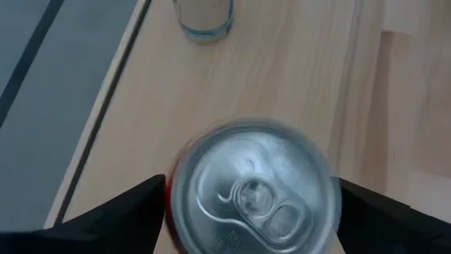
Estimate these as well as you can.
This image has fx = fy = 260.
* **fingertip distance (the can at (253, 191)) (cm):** 2.6
